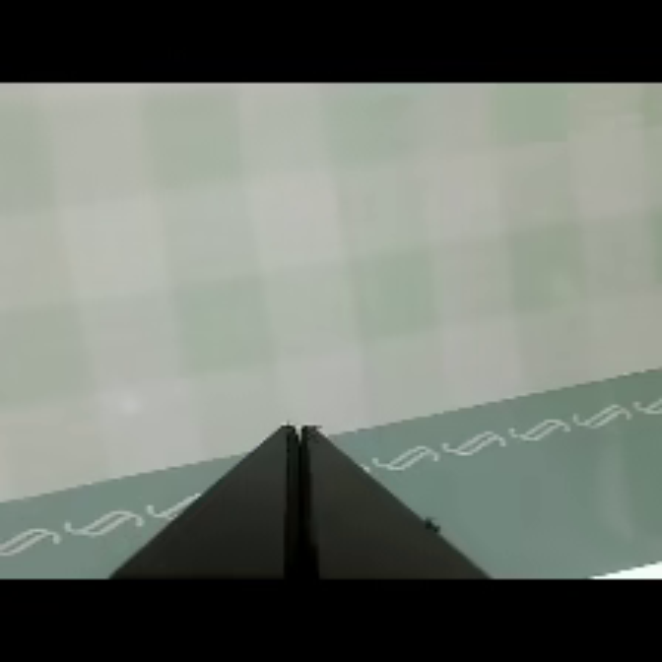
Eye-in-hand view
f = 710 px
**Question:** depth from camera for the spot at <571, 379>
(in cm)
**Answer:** 35.0

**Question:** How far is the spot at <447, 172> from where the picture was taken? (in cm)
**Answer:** 32.4

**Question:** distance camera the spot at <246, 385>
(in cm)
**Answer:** 31.4

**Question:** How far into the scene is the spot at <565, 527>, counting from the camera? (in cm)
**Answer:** 35.8

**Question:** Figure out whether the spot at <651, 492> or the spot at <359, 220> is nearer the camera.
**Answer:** spot at <359, 220>

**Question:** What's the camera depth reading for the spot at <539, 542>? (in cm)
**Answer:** 35.6

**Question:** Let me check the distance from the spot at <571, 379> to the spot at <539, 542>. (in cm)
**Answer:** 8.3

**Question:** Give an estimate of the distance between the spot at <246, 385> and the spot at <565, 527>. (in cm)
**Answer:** 18.0

